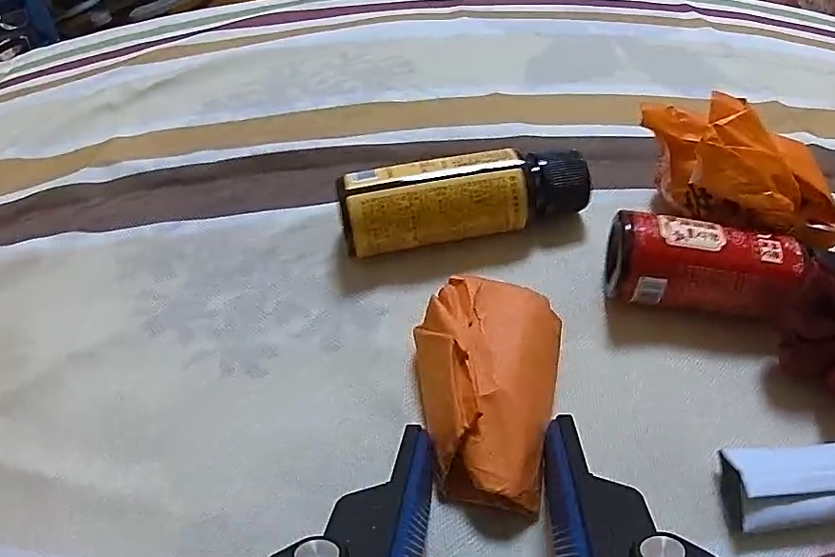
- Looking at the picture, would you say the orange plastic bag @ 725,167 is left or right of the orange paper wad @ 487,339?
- Right
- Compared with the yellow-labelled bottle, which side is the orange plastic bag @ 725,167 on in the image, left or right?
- Right
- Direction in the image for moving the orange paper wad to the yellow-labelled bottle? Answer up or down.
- Up
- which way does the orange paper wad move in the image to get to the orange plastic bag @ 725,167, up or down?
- Up
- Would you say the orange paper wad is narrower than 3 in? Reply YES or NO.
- YES
